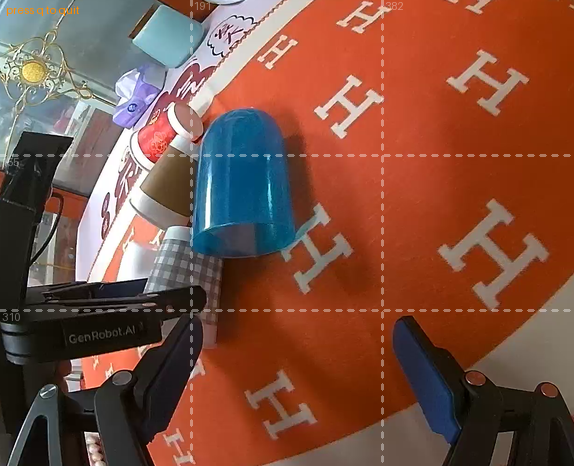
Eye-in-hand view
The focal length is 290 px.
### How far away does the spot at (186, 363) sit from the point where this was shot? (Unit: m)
0.097

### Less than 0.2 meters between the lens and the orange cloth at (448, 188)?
yes

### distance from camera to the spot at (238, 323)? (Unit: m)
0.231

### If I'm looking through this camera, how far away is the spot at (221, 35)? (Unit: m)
0.443

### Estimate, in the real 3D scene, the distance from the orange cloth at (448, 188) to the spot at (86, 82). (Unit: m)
0.872

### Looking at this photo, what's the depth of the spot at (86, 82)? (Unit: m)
0.568

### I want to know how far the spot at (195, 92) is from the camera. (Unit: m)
0.410

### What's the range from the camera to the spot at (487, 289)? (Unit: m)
0.127

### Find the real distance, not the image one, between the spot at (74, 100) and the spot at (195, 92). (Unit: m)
0.507

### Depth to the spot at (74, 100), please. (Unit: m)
0.579

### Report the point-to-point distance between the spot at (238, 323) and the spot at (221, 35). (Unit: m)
0.509

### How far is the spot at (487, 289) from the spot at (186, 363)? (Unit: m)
0.153

